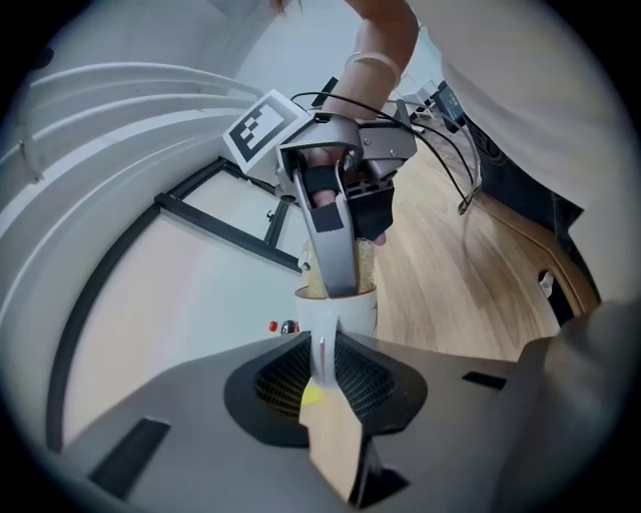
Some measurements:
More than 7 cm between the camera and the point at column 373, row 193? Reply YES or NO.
YES.
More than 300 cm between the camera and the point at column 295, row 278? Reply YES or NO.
NO.
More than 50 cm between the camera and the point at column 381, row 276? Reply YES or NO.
NO.
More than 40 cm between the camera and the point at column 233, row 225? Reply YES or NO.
YES.
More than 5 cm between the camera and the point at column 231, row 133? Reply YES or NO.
YES.
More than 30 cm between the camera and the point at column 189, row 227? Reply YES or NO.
YES.
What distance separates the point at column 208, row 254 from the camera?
84.0 cm.
